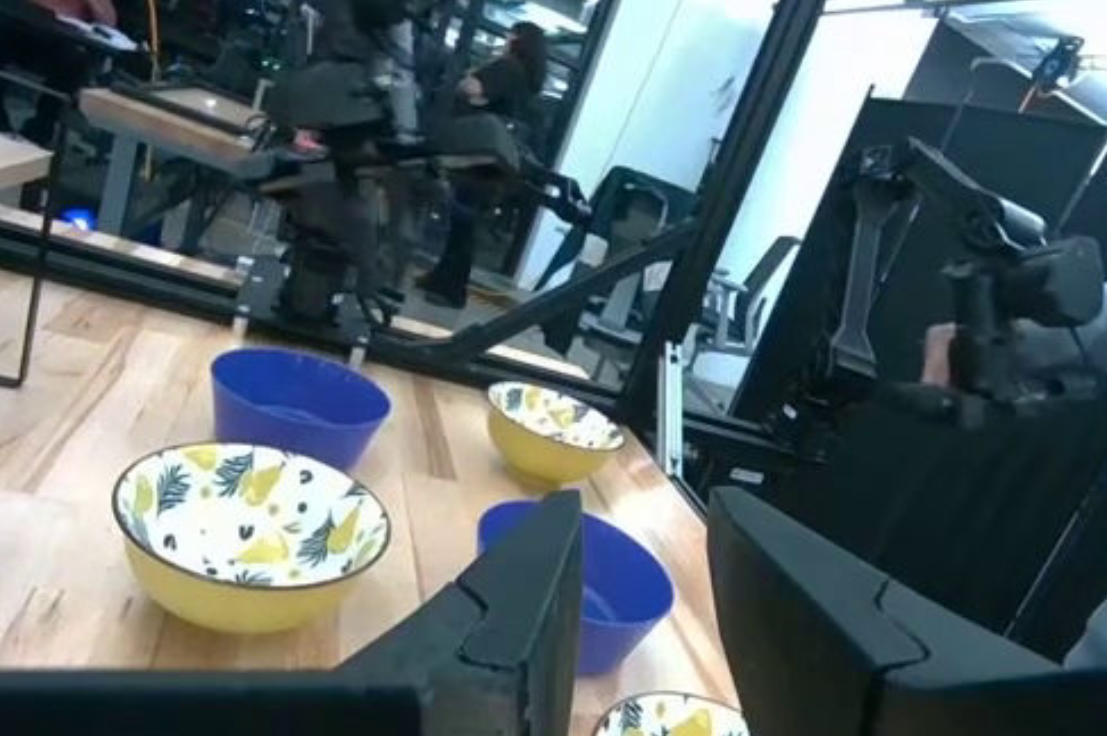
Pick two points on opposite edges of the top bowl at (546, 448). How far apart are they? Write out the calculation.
True size ≈ 9.7 cm
Edges: (490, 413), (600, 462)
Size in the image = √((600 - 490)² + (462 - 413)²) = 120 px
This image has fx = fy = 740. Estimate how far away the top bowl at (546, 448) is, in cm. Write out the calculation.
Distance from the camera = focal length · true size / size in the image = 740 · 9.7 / 120 = 59.8 cm
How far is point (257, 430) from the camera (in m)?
0.47
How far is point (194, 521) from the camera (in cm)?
37.4
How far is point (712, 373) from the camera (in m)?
3.67
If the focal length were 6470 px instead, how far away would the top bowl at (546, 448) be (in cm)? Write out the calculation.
Distance from the camera = focal length · true size / size in the image = 6470 · 9.7 / 120 = 523.0 cm
